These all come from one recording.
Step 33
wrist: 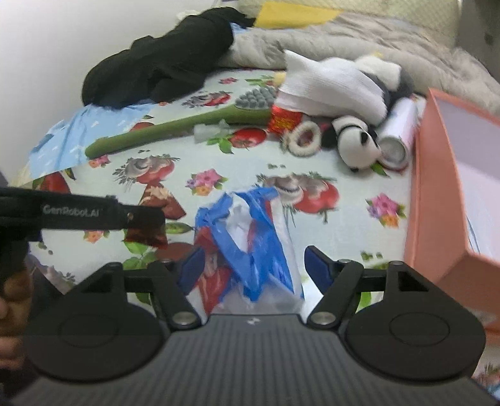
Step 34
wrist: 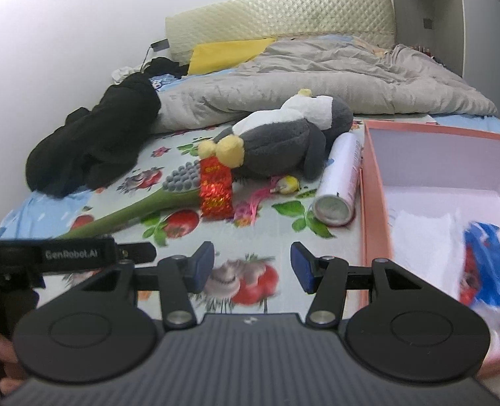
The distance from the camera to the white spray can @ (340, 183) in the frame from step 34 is 326mm.
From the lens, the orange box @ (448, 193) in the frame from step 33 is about 143mm away.
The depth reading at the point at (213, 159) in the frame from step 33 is 373mm.
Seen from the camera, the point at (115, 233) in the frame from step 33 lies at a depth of 282mm.
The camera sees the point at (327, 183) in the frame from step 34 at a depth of 333mm.
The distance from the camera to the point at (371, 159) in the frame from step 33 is 296mm.
